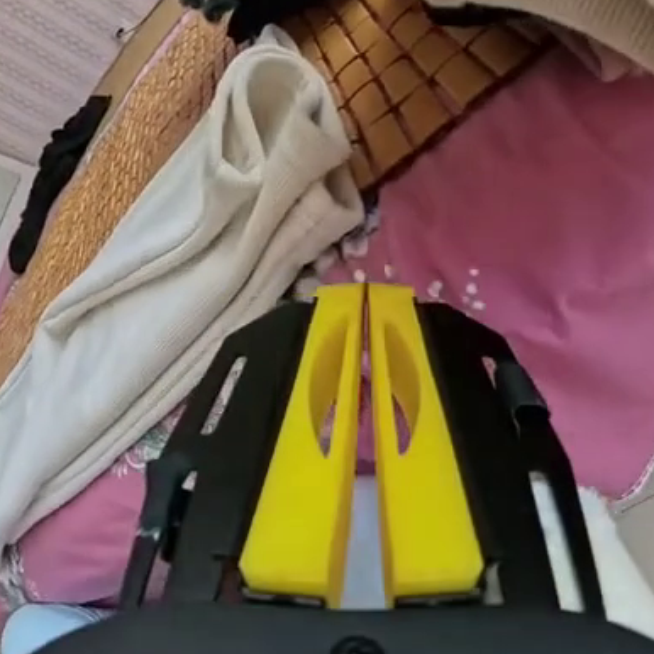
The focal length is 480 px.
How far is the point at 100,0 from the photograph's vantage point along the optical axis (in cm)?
162.2

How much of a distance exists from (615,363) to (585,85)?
0.145 metres

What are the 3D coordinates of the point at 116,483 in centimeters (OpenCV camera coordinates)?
(-18.5, 13.8, 38.8)

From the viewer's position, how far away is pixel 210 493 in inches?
2.82

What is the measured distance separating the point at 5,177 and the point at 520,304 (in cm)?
253.6

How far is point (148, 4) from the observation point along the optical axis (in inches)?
65.66

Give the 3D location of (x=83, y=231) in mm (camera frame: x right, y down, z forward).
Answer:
(-456, -170, 819)

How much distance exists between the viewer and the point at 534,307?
0.203 meters

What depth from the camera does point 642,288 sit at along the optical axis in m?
0.191

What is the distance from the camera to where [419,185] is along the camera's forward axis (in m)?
0.231

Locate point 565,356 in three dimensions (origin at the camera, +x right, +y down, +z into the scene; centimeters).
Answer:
(11.5, 1.6, 21.4)

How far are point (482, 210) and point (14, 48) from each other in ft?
7.818

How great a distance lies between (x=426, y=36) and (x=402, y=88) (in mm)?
44

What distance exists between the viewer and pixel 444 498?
0.226 ft

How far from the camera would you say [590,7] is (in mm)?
126

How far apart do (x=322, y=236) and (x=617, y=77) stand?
0.165m

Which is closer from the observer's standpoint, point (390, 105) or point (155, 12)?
point (390, 105)

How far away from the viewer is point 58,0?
5.110 ft

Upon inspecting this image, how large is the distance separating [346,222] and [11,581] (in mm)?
766

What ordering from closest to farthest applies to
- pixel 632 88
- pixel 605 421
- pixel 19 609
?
1. pixel 632 88
2. pixel 605 421
3. pixel 19 609

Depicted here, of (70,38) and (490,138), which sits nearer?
(490,138)

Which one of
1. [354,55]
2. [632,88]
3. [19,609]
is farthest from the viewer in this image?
[19,609]

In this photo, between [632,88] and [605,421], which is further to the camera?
[605,421]
